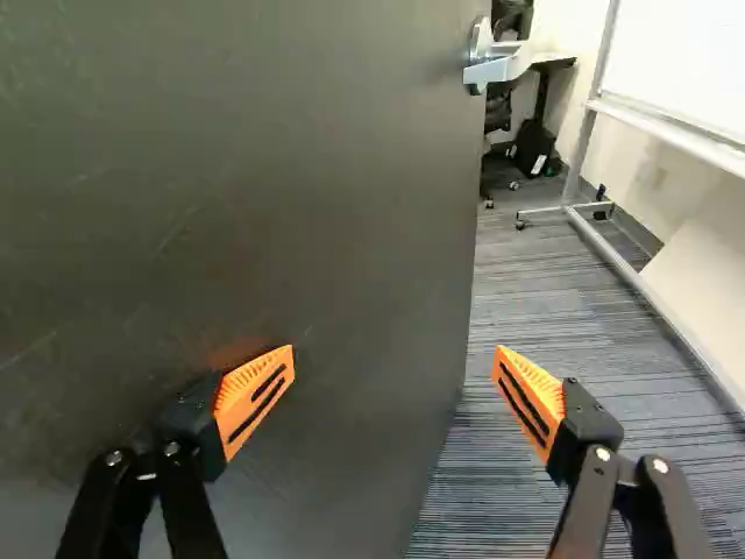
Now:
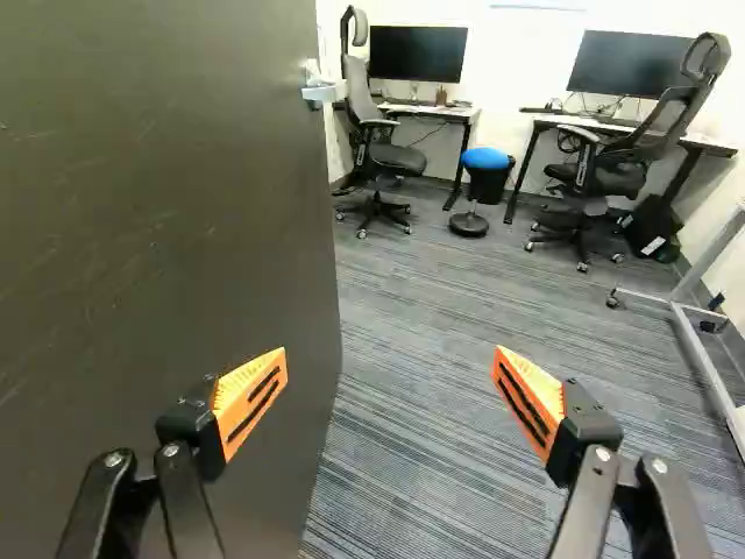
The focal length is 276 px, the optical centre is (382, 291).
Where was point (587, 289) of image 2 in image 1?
[497, 221]
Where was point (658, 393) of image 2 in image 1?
[576, 285]
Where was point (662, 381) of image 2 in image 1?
[577, 274]
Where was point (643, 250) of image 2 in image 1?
[532, 171]
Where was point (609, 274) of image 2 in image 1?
[511, 202]
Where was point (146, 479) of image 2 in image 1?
on the gripper
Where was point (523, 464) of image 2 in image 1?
[488, 389]
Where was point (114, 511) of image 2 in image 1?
on the gripper
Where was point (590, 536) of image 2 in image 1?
on the gripper
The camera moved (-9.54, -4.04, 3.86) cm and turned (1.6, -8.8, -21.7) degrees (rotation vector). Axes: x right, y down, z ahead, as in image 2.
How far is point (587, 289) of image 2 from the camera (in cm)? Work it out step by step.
Same point in image 1: (497, 221)
Lens distortion: small
Without the rotation = (497, 221) rotated by (-1.6, 8.8, 21.7) degrees = (567, 283)
Shift in x = 567 - 587 = -20 px
Pixels from centre = 567 - 382 = 185 px
Depth = (focal length * move right - pixels from centre * move ahead) / shift = (276 * (-9.54) - 185 * 3.86) / (-20) = (-2633.04 - 714.1) / (-20) = -3347.14 / (-20) = 167.4 cm
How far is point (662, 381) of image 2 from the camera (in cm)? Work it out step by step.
Same point in image 1: (577, 274)
Lens distortion: too large to triangulate
Depth by eye: about 119.2 cm
